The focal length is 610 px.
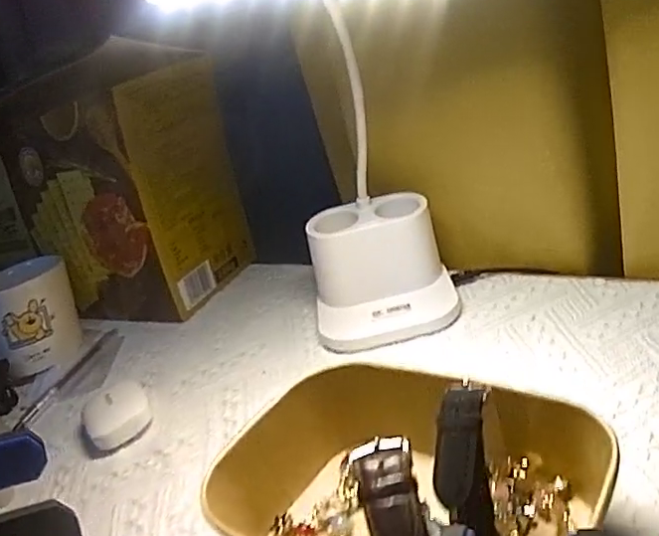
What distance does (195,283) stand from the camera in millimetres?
549

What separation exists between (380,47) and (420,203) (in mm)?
123

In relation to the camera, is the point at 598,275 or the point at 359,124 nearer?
the point at 359,124

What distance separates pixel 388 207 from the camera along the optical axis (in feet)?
1.531

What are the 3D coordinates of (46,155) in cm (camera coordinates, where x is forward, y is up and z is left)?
(52.1, 11.2, 27.0)

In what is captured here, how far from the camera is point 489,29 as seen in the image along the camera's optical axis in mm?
390

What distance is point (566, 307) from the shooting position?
40.2 cm

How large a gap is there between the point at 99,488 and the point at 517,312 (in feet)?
1.020

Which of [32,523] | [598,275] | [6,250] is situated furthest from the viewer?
[6,250]

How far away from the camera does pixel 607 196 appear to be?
1.370 feet

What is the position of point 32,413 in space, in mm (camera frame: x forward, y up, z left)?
(464, -104, 259)

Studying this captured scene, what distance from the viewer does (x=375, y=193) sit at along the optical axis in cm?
49.5

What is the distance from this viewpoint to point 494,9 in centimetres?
38.2

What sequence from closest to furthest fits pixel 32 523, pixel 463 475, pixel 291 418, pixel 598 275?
pixel 32 523 → pixel 463 475 → pixel 291 418 → pixel 598 275

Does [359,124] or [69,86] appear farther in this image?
[69,86]

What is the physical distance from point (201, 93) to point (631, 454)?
1.522 feet

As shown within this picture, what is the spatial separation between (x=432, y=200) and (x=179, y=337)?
240mm

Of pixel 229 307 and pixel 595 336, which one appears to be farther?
pixel 229 307

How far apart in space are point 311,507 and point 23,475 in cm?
14.8

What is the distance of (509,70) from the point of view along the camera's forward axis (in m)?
0.398

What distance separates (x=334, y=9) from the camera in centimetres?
32.1

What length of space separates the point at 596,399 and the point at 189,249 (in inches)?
14.60

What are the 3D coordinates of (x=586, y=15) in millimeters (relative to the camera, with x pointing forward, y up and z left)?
(361, 178, -158)
